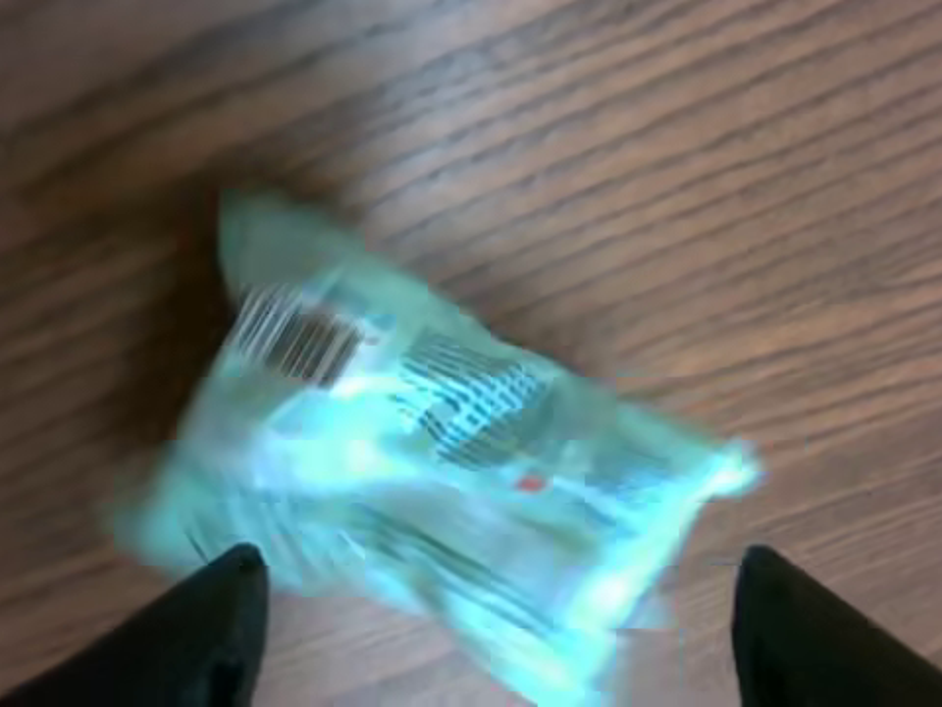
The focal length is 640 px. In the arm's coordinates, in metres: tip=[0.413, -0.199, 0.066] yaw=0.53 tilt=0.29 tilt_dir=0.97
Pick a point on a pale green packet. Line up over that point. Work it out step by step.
Pale green packet: pixel (444, 482)
Going straight down, the gripper lands at: (440, 461)
Gap right in the picture ≈ 0.001 m
Gap up in the picture ≈ -0.005 m
Picture right, in the arm's axes = (cos(yaw), sin(yaw)) = (cos(0.53), sin(0.53)) = (0.863, 0.506)
Picture up, in the arm's axes = (-sin(yaw), cos(yaw)) = (-0.506, 0.863)
Move = gap right × picture right + gap up × picture up = 0.001 × (0.863, 0.506) + (-0.005) × (-0.506, 0.863) = (0.003, -0.004) m
Target = tip + move = (0.413, -0.199) + (0.003, -0.004) = (0.416, -0.203) m
Distance to move = √(0.003² + (-0.004)²) = 0.005 m
Lined up to begin with (within 0.02 m)? 0.005 < 0.02, so yes
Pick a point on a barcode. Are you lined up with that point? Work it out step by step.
Barcode: pixel (291, 334)
Going straight down, the gripper lands at: (440, 461)
Gap right in the picture ≈ -0.027 m
Gap up in the picture ≈ 0.029 m
Picture right, in the arm's axes = (cos(yaw), sin(yaw)) = (cos(0.53), sin(0.53)) = (0.863, 0.506)
Picture up, in the arm's axes = (-sin(yaw), cos(yaw)) = (-0.506, 0.863)
Move = gap right × picture right + gap up × picture up = -0.027 × (0.863, 0.506) + 0.029 × (-0.506, 0.863) = (-0.038, 0.011) m
Target = tip + move = (0.413, -0.199) + (-0.038, 0.011) = (0.375, -0.188) m
Distance to move = √((-0.038)² + 0.011²) = 0.040 m
Lined up (within 0.02 m)? 0.040 ≥ 0.02, so no
